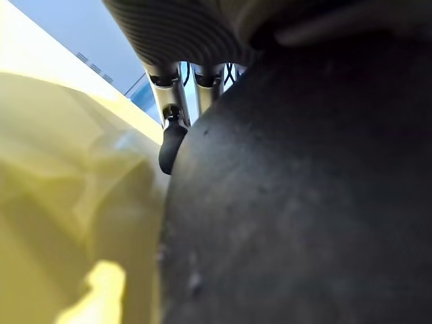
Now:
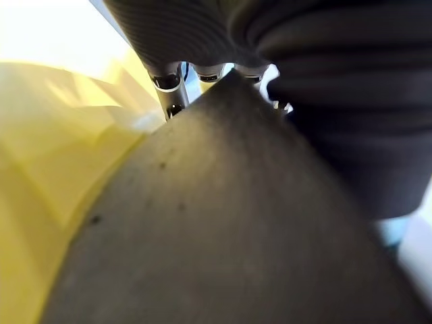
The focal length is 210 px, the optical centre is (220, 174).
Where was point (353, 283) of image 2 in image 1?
on the gripper
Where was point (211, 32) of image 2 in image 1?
on the gripper
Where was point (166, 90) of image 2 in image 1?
on the gripper
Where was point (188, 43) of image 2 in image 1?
on the gripper
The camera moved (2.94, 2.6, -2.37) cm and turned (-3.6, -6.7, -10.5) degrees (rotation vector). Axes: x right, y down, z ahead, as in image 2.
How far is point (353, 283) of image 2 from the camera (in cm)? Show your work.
Match in image 1: it moves with the camera, so can't triangulate
Estimated depth ≈ 4.0 cm
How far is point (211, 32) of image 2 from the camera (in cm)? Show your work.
Match in image 1: it moves with the camera, so can't triangulate
Estimated depth ≈ 7.0 cm
